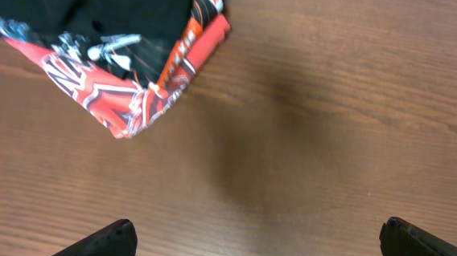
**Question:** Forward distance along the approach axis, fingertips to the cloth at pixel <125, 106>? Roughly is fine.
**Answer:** 19 cm.

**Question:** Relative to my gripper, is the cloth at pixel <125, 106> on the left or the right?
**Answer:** Left.

